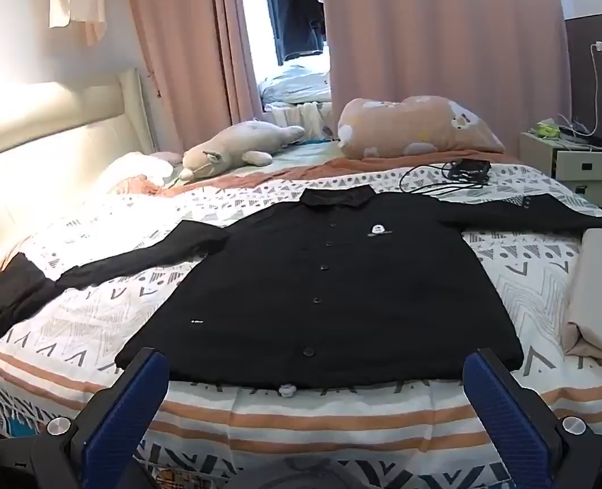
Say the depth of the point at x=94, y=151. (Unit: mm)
1528 millimeters
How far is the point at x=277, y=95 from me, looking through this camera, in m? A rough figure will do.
2.05 meters
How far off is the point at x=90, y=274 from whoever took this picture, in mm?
705 millimeters
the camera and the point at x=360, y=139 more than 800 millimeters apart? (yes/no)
Yes
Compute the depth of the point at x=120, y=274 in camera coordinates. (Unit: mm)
719 millimeters
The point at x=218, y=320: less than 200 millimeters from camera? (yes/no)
No
